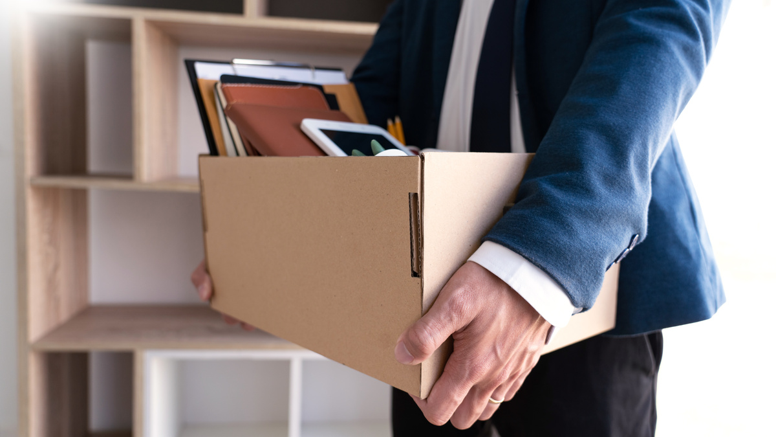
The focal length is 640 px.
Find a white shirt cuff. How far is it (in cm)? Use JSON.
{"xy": [527, 282], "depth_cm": 54.6}
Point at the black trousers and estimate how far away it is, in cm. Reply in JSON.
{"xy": [569, 395], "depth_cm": 79.9}
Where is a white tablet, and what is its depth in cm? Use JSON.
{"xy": [348, 136], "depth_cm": 75.6}
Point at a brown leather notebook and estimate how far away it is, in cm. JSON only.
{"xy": [279, 127], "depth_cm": 72.8}
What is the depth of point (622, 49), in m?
0.62
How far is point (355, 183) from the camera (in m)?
0.57
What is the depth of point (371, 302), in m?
0.58
